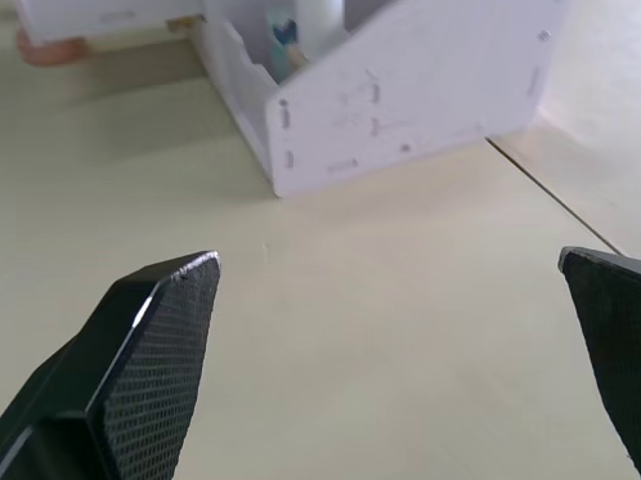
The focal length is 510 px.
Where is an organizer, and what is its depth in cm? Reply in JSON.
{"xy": [457, 3], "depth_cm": 25.8}
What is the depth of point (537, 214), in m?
0.290
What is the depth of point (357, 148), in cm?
29.5
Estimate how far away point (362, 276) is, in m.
0.255
